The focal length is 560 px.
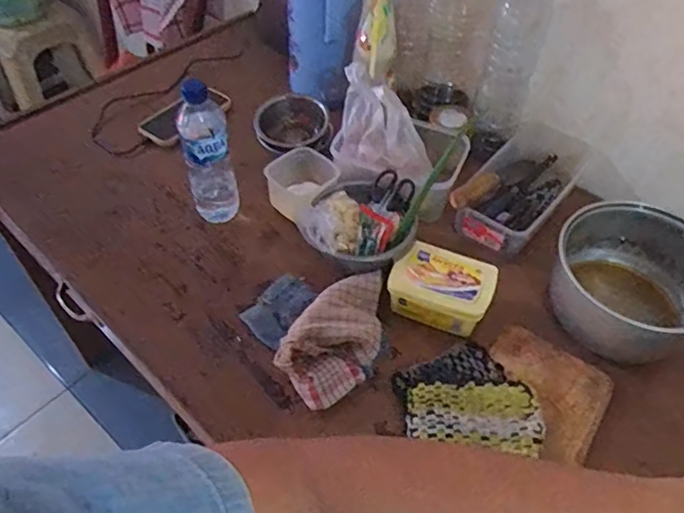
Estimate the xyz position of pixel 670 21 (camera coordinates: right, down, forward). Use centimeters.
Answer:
(43.0, -30.8, 72.7)

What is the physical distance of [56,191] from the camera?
3.512 feet

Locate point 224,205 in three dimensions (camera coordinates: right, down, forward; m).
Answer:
(-0.181, -0.079, 0.868)

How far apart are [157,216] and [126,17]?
4.086ft

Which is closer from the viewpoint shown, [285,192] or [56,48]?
[285,192]

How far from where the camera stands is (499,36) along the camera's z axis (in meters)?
0.855

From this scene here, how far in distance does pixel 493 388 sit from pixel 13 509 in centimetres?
55.4

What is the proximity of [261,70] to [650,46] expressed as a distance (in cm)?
77.2

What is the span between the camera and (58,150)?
97.2 cm

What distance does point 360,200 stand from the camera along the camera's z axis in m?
0.841

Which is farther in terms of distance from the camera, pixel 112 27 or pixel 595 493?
pixel 112 27

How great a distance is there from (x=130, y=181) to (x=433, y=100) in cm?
57.5

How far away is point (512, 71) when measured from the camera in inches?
35.17

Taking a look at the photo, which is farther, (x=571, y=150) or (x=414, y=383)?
(x=571, y=150)

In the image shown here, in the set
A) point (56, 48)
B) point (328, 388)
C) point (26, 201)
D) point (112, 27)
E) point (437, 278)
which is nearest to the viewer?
point (328, 388)

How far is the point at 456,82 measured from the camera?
988 millimetres

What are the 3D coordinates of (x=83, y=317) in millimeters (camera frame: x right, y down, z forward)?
(-390, 92, 852)

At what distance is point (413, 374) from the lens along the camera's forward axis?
698 millimetres

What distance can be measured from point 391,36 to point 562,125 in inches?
12.31

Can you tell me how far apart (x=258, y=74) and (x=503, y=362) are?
2.798ft

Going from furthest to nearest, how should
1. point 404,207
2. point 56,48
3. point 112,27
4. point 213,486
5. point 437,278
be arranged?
point 56,48 > point 112,27 > point 404,207 > point 437,278 > point 213,486

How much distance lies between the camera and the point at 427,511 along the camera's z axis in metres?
0.285

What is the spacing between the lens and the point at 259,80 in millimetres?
1253
